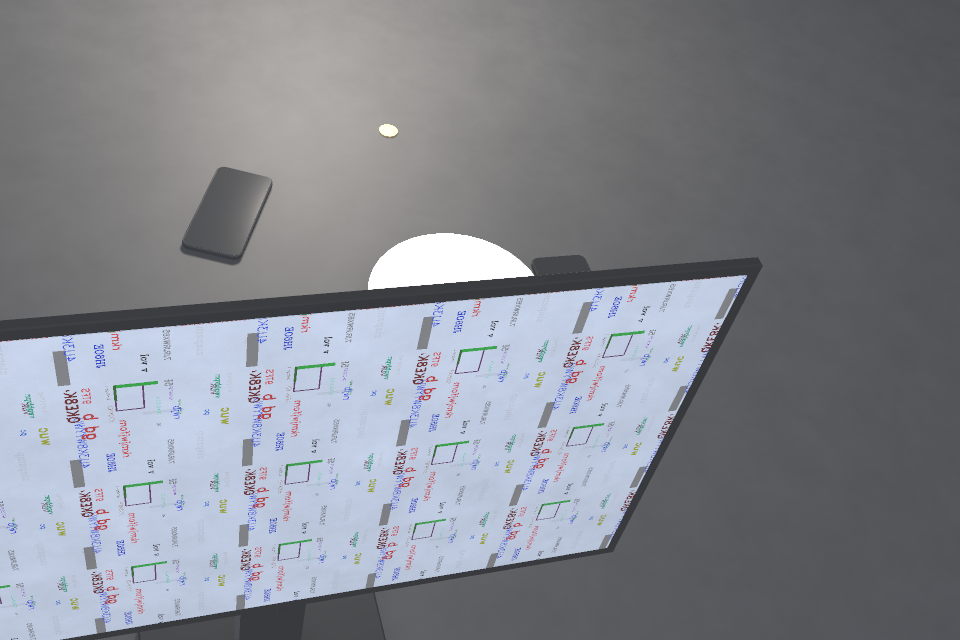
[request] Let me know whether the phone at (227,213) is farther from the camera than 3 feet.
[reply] Yes.
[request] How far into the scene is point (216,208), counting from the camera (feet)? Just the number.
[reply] 4.6
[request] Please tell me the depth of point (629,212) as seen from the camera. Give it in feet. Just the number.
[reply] 5.1
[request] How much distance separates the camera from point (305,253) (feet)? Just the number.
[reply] 4.5
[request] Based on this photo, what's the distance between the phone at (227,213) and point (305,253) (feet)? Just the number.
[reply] 0.4
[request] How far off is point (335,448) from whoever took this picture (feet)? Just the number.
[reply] 2.5
